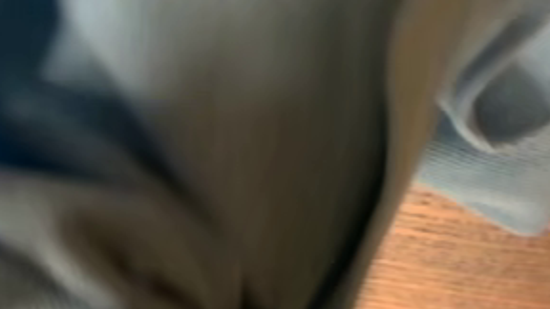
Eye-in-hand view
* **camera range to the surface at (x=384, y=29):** 0.105 m
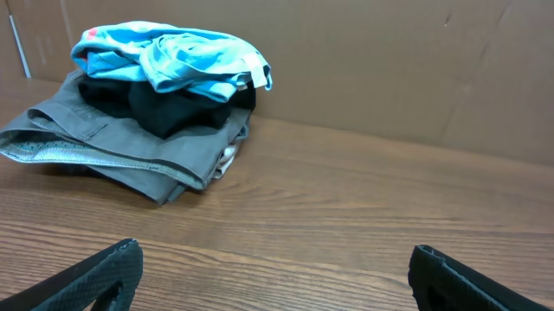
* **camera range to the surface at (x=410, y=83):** 0.579 m
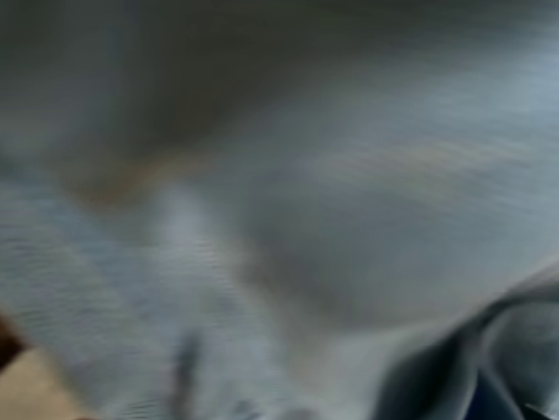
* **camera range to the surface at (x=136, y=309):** 0.082 m
